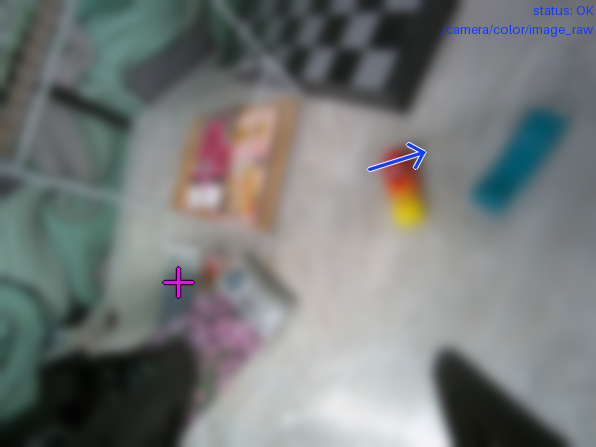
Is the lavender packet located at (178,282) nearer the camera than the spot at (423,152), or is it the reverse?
spot at (423,152)
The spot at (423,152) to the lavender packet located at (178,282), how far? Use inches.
17.6
